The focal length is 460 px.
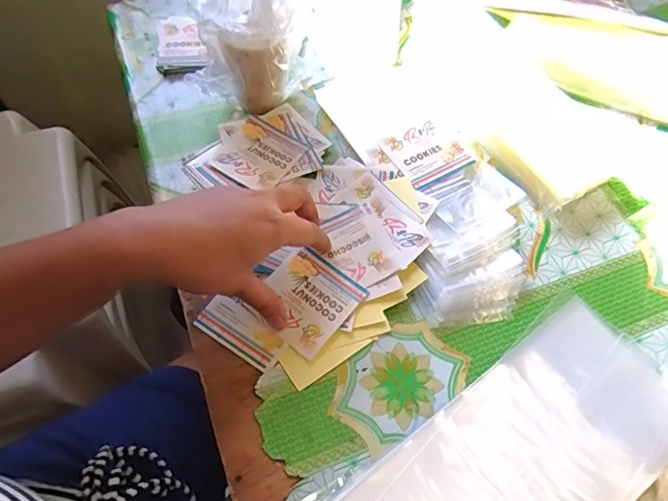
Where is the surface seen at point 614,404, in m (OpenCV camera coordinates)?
(0.183, 0.100, 0.302)

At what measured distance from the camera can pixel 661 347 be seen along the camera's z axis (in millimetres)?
368

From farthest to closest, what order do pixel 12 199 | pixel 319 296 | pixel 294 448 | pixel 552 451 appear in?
pixel 12 199, pixel 319 296, pixel 294 448, pixel 552 451

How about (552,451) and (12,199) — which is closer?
(552,451)

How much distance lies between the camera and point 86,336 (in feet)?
1.605

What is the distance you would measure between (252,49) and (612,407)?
0.375m

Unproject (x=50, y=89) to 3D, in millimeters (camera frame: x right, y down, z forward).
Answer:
(-677, -385, 1105)

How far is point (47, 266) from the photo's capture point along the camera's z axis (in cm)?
26.6

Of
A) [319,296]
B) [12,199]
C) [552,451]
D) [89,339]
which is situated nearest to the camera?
[552,451]

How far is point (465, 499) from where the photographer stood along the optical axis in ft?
0.881

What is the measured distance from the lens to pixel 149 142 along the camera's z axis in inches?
17.08

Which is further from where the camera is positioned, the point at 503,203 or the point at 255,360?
the point at 503,203

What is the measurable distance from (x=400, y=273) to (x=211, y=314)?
151 mm

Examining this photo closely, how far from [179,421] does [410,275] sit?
0.233 metres

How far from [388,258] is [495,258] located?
0.090 meters

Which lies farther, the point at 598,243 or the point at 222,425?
the point at 598,243

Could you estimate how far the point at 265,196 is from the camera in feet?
1.044

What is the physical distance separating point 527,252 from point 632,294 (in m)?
0.091

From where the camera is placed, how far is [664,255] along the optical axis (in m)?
0.406

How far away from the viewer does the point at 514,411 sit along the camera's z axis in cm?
29.6

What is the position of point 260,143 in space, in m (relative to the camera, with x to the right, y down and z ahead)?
(-0.069, -0.100, 0.436)

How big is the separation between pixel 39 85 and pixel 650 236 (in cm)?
124.0

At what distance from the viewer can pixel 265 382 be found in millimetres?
332
